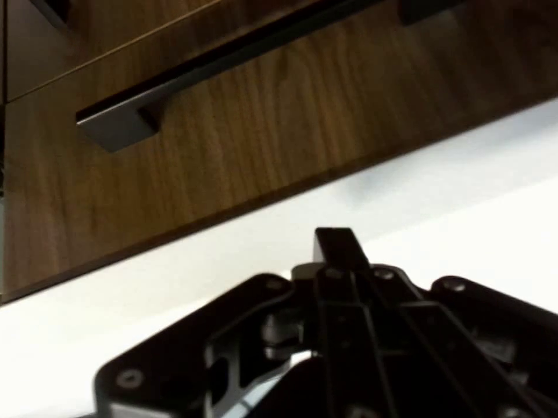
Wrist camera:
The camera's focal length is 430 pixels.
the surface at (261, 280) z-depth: 12.0 centimetres
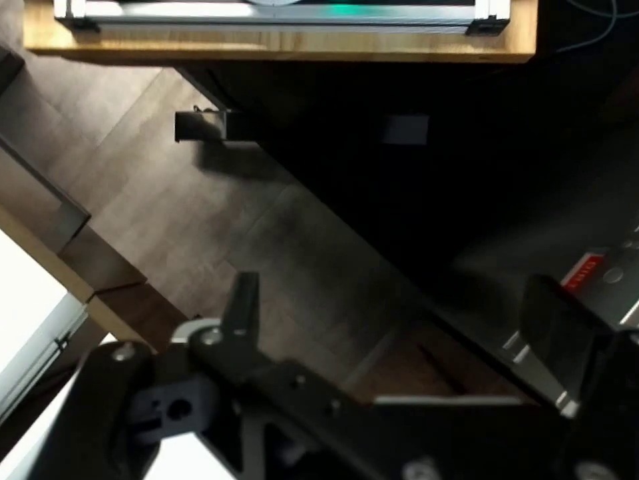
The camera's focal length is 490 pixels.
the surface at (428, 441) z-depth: 8.3 centimetres
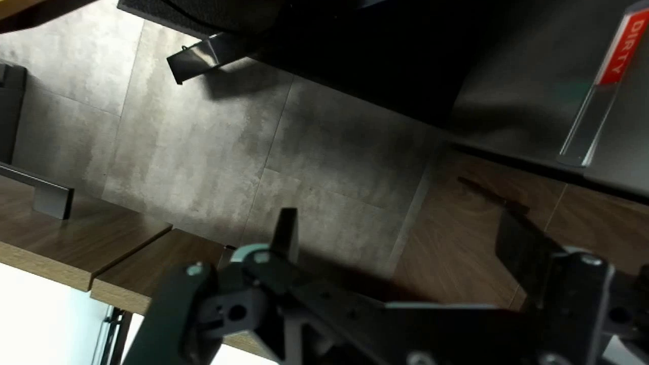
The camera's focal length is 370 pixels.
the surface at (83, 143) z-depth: 133.0 centimetres
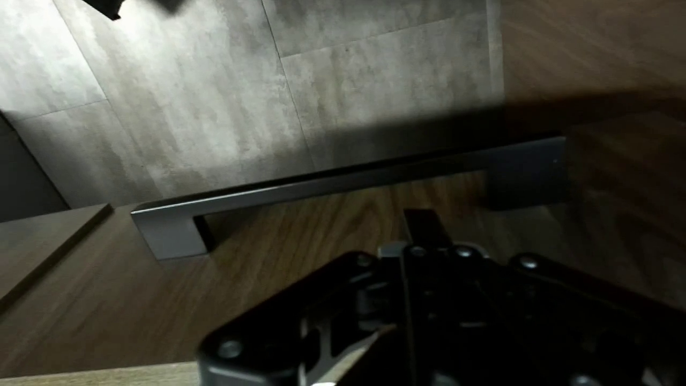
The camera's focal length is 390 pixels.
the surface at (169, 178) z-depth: 127.9 centimetres
